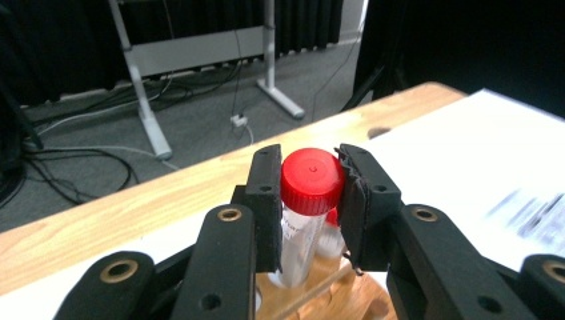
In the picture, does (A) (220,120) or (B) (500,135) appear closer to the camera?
(B) (500,135)

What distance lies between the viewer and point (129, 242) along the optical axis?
28.0 centimetres

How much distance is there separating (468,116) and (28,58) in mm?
1928

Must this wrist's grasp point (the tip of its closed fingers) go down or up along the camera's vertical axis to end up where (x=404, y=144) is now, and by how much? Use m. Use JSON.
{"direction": "up", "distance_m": 0.027}

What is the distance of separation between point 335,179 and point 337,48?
263.4 cm

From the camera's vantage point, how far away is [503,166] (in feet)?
1.18

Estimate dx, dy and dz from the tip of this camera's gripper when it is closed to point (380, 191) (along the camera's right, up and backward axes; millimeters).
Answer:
(15, -2, 37)

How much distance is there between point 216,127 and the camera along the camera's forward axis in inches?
59.21

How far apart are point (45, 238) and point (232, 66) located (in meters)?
2.00

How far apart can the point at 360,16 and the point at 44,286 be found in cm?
280.4

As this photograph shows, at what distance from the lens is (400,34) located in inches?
50.40

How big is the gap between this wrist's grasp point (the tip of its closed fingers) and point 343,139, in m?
0.33

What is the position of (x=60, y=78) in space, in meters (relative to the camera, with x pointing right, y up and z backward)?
(-1.236, 0.458, -1.603)

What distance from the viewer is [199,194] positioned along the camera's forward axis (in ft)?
1.09

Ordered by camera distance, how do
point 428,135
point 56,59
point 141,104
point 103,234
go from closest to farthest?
1. point 103,234
2. point 428,135
3. point 141,104
4. point 56,59

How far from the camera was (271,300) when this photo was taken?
0.453 ft

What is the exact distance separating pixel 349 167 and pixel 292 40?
2318mm

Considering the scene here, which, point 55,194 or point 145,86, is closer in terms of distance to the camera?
point 55,194

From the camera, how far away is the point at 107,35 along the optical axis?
1.63m

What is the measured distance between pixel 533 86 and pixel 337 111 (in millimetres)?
915

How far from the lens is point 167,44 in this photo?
4.584ft

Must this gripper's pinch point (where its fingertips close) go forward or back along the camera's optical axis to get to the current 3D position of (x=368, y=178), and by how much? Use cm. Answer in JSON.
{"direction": "back", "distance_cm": 3.3}

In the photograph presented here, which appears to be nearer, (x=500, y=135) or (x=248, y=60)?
(x=500, y=135)

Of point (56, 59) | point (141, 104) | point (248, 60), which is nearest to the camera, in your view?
point (141, 104)

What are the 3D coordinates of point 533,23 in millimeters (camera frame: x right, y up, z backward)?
(725, 392, -825)

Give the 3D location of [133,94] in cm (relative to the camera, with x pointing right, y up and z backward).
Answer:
(-89.3, 39.9, -174.2)

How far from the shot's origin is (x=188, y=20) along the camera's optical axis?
1708 millimetres
